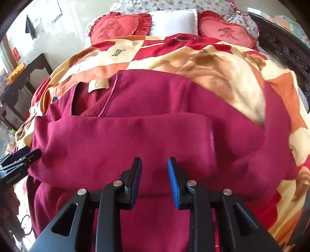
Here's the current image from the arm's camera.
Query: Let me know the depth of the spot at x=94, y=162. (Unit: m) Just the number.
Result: 0.136
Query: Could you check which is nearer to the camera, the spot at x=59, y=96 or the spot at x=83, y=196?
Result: spot at x=83, y=196
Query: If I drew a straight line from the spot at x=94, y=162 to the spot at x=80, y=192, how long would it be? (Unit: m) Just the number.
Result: 0.079
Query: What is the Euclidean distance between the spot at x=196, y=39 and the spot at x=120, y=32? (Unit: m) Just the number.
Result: 0.445
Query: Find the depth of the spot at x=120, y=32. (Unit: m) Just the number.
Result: 0.463
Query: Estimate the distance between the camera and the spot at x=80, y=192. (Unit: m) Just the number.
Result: 0.062
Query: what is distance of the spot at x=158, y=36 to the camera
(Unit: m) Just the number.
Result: 0.383
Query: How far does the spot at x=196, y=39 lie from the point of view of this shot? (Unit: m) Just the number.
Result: 0.269
